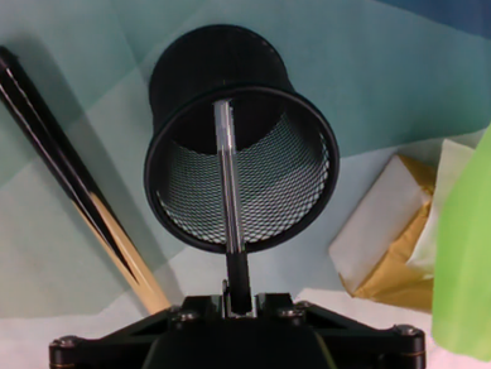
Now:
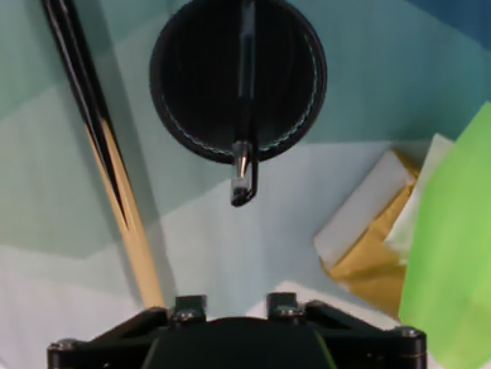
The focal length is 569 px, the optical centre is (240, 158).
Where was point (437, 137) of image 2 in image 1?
[447, 142]
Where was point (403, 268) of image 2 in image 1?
[429, 281]
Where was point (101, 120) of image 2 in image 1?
[89, 193]
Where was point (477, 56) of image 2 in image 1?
[479, 48]
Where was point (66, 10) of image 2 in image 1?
[24, 94]
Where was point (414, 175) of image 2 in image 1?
[429, 190]
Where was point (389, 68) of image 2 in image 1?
[387, 78]
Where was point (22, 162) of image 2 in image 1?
[12, 242]
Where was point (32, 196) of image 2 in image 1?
[31, 271]
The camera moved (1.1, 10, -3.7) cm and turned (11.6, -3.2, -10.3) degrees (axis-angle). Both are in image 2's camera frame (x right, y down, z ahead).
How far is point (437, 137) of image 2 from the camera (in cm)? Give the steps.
Match in image 1: (447, 142)
Lens distortion: small
Corrected for the turn = (447, 142) rotated by (-11.6, 3.2, 10.3) degrees = (478, 301)
Disparity in y = 301 − 137 = 164 px
Pixels from centre = 301 − 158 = 143 px
Depth = (focal length × move down − pixels from centre × move ahead) / disparity = (569 × 10 − 143 × (-3.7)) / 164 = (5690 − (-529.1)) / 164 = 6219.1 / 164 = 37.9 cm
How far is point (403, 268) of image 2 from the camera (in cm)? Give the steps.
Match in image 1: (429, 281)
Lens distortion: small
Corrected for the turn = (429, 281) rotated by (-11.6, 3.2, 10.3) degrees = (442, 452)
Disparity in y = 452 − 268 = 184 px
Pixels from centre = 452 − 158 = 294 px
Depth = (focal length × move down − pixels from centre × move ahead) / disparity = (569 × 10 − 294 × (-3.7)) / 184 = (5690 − (-1087.8)) / 184 = 6777.8 / 184 = 36.8 cm
